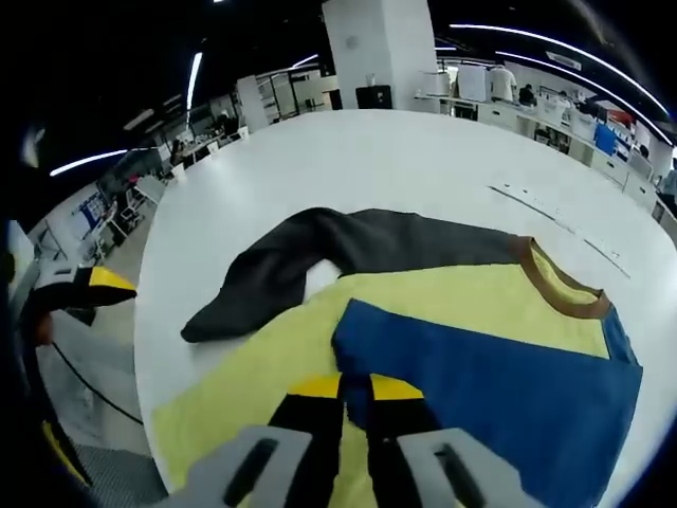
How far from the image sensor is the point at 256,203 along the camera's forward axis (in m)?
0.359

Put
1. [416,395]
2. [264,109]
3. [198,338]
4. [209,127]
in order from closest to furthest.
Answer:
1. [416,395]
2. [198,338]
3. [209,127]
4. [264,109]

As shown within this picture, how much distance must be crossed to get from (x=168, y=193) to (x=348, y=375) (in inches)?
42.08

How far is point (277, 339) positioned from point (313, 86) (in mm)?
6473

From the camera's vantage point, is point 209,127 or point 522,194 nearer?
point 522,194

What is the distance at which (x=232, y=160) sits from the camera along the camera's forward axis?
710mm

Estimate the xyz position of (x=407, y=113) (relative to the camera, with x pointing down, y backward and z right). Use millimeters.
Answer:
(-701, -791, 258)

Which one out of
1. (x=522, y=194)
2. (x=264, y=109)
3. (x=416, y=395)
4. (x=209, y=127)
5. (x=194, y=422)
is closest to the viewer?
(x=416, y=395)

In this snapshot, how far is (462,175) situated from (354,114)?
0.844 metres

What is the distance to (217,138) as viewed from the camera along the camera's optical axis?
339.4 cm

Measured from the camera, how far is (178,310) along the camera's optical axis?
0.214m

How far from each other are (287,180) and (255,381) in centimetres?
37.3

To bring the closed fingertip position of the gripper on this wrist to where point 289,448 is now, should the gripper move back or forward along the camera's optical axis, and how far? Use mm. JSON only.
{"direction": "back", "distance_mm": 79}

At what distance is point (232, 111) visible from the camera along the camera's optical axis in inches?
160.92

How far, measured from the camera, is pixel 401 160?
390 mm

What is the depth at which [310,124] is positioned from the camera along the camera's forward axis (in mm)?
897

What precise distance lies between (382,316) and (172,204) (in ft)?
2.459

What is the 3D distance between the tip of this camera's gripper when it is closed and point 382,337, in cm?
3.2

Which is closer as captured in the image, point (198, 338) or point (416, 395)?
point (416, 395)

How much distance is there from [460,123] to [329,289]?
82.2cm

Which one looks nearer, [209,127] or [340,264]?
[340,264]

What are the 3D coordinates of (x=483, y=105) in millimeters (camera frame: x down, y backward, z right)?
(-1470, -1296, 1190)

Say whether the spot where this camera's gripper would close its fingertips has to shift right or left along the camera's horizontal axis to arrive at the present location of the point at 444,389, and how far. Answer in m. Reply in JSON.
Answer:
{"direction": "right", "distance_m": 0.050}

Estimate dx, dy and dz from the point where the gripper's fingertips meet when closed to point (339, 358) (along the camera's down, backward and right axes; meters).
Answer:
(0.007, -0.023, -0.019)

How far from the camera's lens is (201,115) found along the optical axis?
3.759 meters

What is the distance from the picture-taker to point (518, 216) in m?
0.232

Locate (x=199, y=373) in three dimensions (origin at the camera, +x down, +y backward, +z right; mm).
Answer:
(95, -157, -140)
